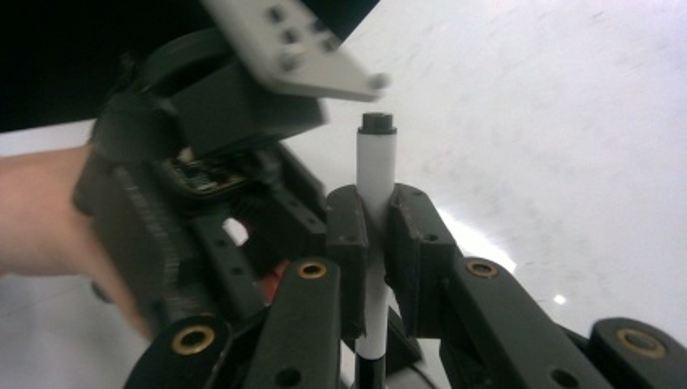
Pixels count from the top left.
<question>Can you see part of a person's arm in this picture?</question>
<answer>Yes, a bare arm is visible on the left side.</answer>
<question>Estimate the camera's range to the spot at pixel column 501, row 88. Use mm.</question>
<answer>247</answer>
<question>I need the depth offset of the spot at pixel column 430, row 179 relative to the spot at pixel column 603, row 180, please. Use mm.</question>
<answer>47</answer>
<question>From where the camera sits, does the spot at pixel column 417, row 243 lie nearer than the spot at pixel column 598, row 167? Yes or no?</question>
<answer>Yes.</answer>
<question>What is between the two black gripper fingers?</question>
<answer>A white marker with a black end is held between the gripper fingers.</answer>
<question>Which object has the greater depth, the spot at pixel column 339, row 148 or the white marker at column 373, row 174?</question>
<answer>spot at pixel column 339, row 148</answer>
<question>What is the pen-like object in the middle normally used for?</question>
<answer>Writing or drawing</answer>
